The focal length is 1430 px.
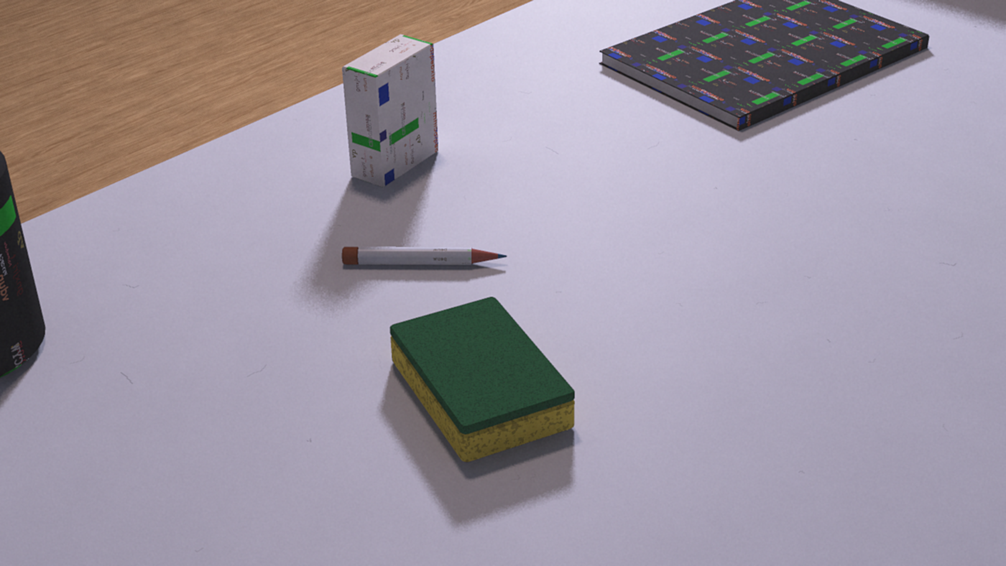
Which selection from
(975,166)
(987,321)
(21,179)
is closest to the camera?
(987,321)

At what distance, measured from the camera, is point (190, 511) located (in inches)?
29.34

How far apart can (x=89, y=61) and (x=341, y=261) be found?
2.555 meters

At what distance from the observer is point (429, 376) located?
0.794 m

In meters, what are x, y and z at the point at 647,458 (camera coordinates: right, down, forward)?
(0.078, 0.095, 0.774)

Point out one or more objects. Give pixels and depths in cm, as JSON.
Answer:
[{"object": "book", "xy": [762, 55], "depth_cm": 116.8}, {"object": "marker", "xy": [416, 256], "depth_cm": 93.0}]

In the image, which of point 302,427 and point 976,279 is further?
point 976,279

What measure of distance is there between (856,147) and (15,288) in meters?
0.601

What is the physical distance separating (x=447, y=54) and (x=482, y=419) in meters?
0.518

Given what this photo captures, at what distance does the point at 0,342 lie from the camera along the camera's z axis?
0.826m

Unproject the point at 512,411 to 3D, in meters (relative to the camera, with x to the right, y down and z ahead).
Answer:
(0.005, 0.069, 0.768)

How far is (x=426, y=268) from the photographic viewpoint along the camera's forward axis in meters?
0.934

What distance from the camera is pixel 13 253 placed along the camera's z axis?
0.817 meters

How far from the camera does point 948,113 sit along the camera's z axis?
3.623 ft

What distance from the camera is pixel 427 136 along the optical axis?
1.048 meters

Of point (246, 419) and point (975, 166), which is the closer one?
point (246, 419)

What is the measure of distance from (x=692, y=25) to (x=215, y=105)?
80.68 inches

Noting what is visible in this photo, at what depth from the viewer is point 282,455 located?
0.781m
